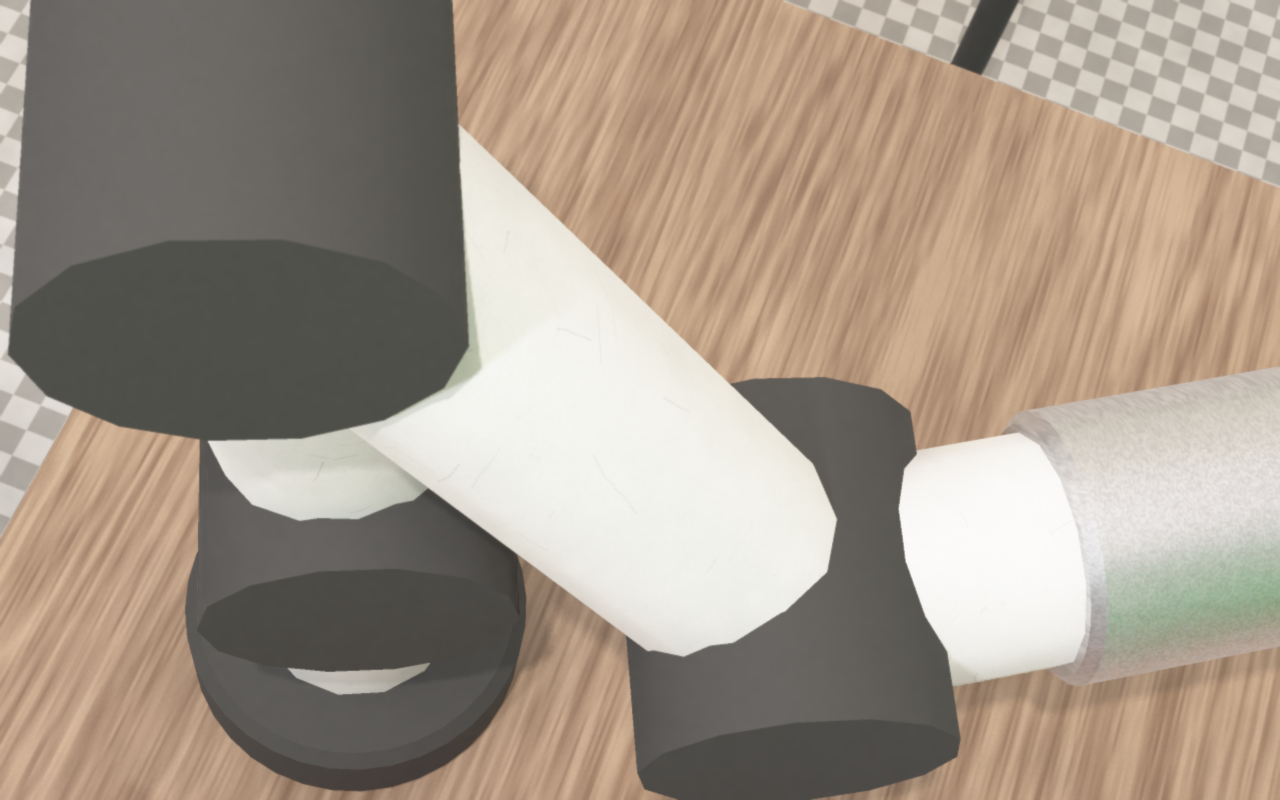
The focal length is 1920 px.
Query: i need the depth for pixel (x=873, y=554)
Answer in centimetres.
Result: 46.0cm
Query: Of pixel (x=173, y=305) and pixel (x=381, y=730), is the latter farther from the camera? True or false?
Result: true
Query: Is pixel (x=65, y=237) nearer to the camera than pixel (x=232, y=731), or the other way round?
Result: pixel (x=65, y=237)
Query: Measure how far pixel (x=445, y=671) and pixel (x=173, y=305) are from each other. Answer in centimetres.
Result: 28.3cm
